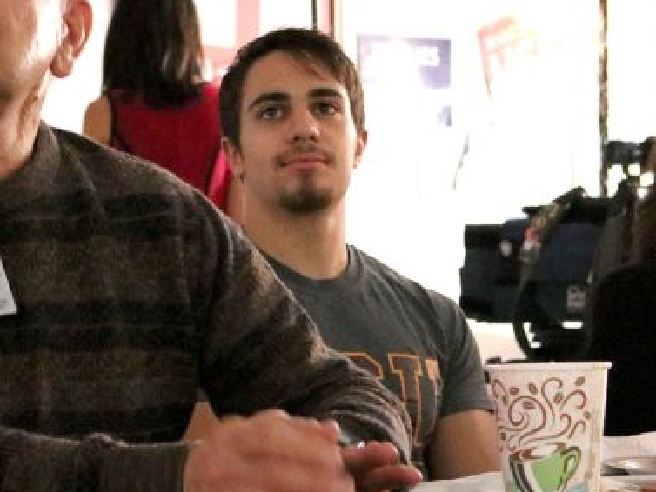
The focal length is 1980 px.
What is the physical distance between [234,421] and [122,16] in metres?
3.55

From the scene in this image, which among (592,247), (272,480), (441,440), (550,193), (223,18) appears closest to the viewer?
(272,480)

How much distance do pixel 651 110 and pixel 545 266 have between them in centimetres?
324

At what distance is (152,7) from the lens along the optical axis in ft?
15.7

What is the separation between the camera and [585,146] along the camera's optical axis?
8.51m

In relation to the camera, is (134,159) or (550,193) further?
(550,193)

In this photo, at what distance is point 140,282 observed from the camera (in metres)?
1.71

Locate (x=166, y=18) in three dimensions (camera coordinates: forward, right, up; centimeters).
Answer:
(478, -39, 55)

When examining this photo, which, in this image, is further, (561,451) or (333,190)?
(333,190)

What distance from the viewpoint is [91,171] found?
1.79 metres

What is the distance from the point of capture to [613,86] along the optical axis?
859 centimetres

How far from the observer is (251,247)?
1.84 m

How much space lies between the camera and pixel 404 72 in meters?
7.61

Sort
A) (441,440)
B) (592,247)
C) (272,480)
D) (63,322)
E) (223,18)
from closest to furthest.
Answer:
1. (272,480)
2. (63,322)
3. (441,440)
4. (592,247)
5. (223,18)

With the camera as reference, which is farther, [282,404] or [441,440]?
[441,440]

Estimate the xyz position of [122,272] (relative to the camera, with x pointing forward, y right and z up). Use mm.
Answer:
(1704, -177, -23)

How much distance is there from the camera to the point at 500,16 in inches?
318

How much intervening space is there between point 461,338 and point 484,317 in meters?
3.47

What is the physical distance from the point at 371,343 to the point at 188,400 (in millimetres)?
1017

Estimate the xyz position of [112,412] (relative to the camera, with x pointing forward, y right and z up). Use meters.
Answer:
(1.65, -0.18, -0.14)

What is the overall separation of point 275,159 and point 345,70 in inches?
8.6

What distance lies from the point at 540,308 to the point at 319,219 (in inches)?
118

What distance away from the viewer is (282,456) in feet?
4.28
